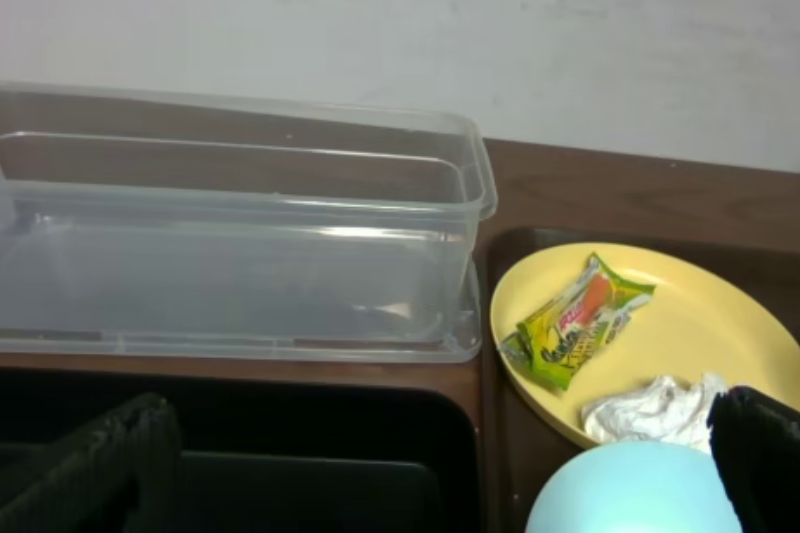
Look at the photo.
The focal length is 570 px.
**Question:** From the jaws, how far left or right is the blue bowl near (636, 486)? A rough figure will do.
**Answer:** 84mm to the right

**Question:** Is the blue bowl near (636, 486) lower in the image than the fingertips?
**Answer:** Yes

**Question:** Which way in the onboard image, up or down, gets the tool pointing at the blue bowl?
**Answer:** Down

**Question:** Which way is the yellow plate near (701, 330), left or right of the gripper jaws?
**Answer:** Right

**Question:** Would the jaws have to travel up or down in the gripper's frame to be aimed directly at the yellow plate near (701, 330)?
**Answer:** Down

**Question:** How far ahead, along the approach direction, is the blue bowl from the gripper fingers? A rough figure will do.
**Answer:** 96mm

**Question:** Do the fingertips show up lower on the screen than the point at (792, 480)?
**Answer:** No

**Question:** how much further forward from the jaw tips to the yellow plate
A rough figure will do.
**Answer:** 228mm

